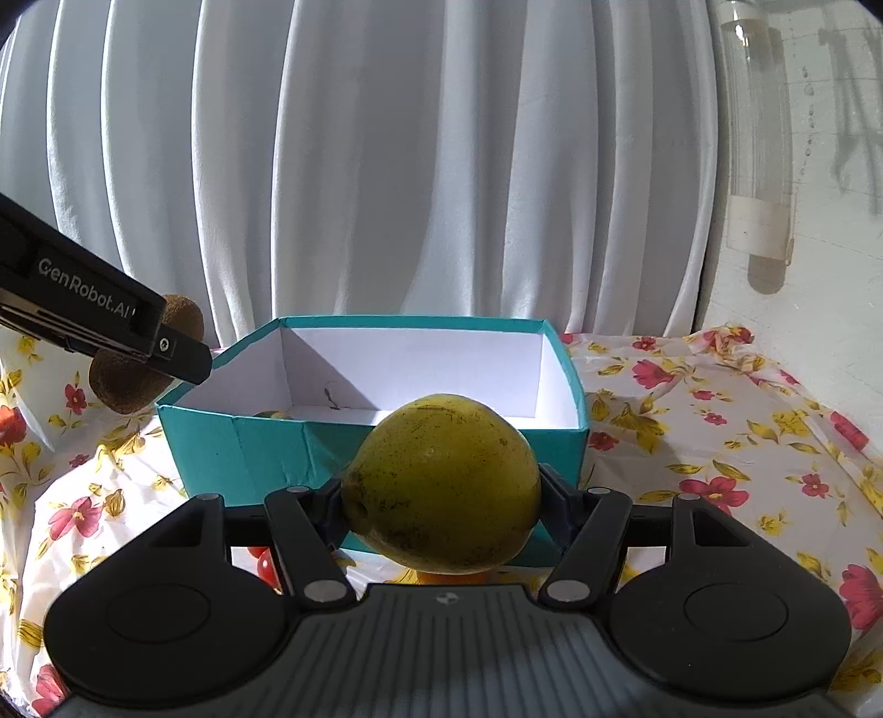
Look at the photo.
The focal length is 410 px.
(1) If the arm picks up objects in order from the left of the image to the right, which does it grab first, the kiwi or the yellow-green guava?
Solution: the kiwi
(2) If this scene were split into depth-ordered layers for compositing, would the layer for the kiwi sit above the layer for the yellow-green guava?
Solution: no
(3) Between the yellow-green guava and the kiwi, which has the smaller pixel column number, counting from the image's left edge: the yellow-green guava or the kiwi?
Solution: the kiwi
